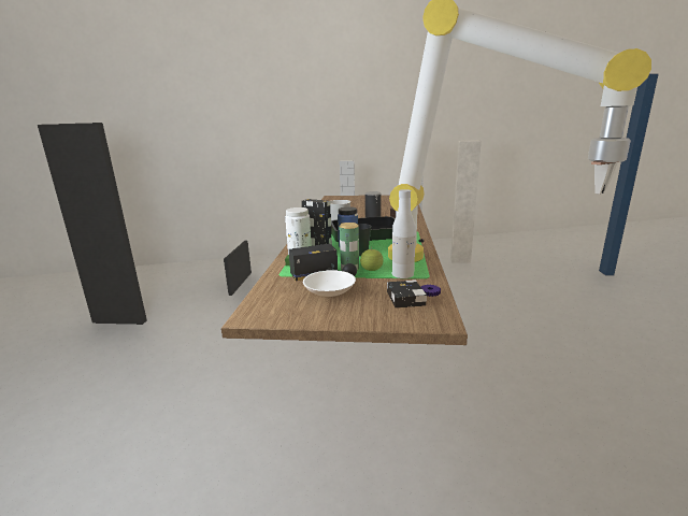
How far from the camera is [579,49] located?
0.856 metres

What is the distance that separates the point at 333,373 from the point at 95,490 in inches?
41.14

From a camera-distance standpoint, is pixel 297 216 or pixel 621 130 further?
pixel 297 216

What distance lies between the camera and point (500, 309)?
2.570 metres

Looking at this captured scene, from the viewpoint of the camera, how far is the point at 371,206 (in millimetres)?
1587

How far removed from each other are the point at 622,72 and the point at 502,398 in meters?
1.396

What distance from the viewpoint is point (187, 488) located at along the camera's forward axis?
137.7 centimetres

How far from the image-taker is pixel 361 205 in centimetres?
193.9

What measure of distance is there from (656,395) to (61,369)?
2.919 metres

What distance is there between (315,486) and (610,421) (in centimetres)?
122.9

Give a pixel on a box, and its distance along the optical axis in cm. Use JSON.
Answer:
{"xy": [319, 220], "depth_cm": 122.7}

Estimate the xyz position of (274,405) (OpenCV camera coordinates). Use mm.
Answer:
(-313, 666, 1763)

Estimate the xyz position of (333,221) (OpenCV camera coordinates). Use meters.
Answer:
(-0.039, -0.139, 1.507)

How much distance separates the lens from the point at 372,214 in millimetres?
1597

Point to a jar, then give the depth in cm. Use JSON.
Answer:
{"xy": [298, 228], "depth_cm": 117.0}

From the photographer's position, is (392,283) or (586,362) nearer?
(392,283)

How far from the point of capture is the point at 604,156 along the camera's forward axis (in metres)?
0.894

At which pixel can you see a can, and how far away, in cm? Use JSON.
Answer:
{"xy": [349, 244], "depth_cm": 106.9}

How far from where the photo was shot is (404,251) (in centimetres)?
102.5

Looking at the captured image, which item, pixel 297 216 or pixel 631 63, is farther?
pixel 297 216
